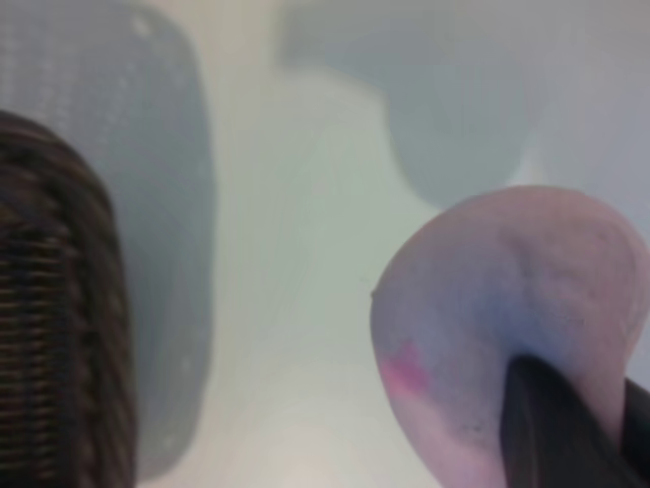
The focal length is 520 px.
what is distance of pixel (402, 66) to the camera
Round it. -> Depth: 11 inches.
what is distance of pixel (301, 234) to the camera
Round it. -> Depth: 10 inches.
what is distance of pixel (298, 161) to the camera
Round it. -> Depth: 10 inches.
